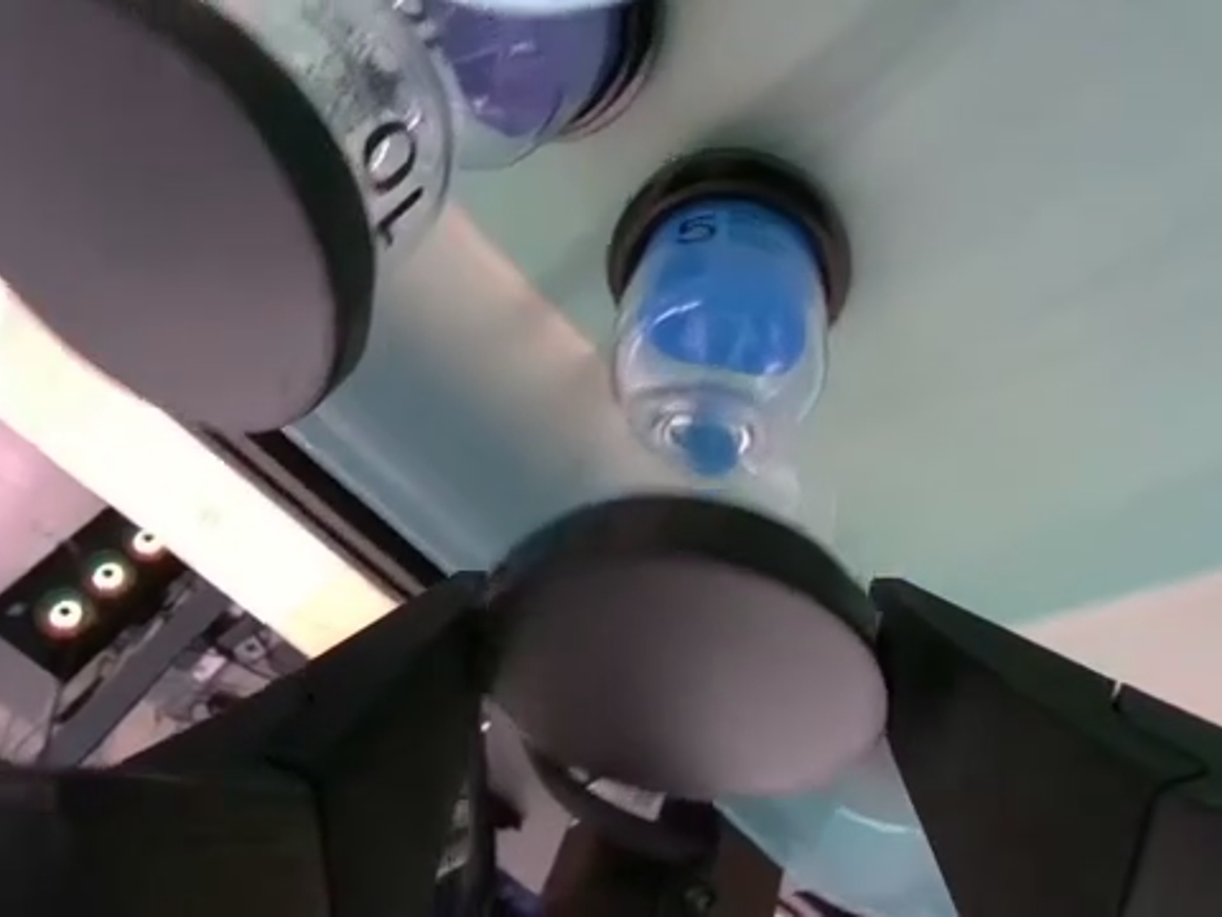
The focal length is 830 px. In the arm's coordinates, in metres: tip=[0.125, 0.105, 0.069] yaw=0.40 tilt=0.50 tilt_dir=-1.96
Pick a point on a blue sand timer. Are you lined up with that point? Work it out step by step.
Blue sand timer: pixel (719, 357)
Going straight down, the gripper lands at: (723, 493)
Offset right in the image ≈ -0.006 m
Offset up in the image ≈ 0.018 m
Image right, in the arm's axes = (cos(yaw), sin(yaw)) = (cos(0.40), sin(0.40)) = (0.921, 0.389)
Image up, in the arm's axes = (-sin(yaw), cos(yaw)) = (-0.389, 0.921)
Move = offset right × image right + offset up × image up = -0.006 × (0.921, 0.389) + 0.018 × (-0.389, 0.921) = (-0.013, 0.014) m
Goal = tip + move = (0.125, 0.105) + (-0.013, 0.014) = (0.112, 0.119) m
Distance to move = √((-0.013)² + 0.014²) = 0.019 m
Lined up (within 0.02 m)? 0.019 < 0.02, so yes
